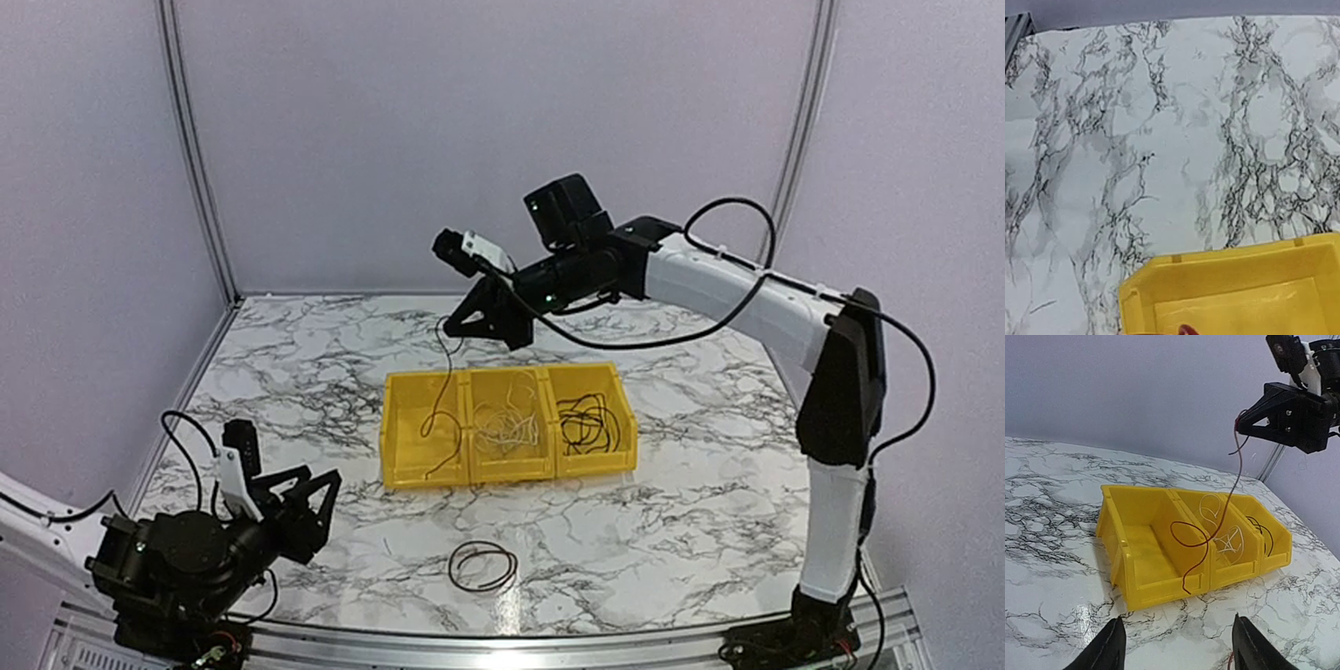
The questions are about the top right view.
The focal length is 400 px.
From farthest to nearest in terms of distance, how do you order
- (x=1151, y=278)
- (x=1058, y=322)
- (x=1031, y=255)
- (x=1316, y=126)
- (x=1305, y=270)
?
1. (x=1316, y=126)
2. (x=1031, y=255)
3. (x=1058, y=322)
4. (x=1305, y=270)
5. (x=1151, y=278)

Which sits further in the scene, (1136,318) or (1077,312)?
(1077,312)

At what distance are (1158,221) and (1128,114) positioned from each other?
0.145 m

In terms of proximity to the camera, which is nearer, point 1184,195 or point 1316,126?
point 1184,195

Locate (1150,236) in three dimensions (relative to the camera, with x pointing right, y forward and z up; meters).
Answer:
(-0.021, 0.379, -0.065)

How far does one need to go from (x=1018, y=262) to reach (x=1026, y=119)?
19.0cm

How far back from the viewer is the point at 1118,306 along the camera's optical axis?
0.343 meters

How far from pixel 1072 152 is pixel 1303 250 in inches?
11.02

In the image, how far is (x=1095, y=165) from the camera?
43.3 centimetres

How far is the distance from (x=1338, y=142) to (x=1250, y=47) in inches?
7.29

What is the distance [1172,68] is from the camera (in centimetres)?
50.9

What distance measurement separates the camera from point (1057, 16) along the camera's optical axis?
2.122ft

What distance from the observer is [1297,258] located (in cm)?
28.8

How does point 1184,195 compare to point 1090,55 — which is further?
point 1090,55

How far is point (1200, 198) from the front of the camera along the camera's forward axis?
0.398m

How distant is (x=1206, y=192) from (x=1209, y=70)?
0.589 feet

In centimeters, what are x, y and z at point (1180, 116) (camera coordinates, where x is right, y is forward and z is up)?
(0.9, 46.1, 5.9)

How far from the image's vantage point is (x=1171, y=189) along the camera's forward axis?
15.96 inches

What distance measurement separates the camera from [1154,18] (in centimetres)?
64.8

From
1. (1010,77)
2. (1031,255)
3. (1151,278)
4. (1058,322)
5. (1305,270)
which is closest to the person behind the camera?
(1151,278)

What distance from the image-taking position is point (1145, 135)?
0.449 meters

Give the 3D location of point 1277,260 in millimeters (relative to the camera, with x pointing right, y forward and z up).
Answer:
(77, 286, -70)

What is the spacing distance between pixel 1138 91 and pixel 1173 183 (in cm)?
14.3
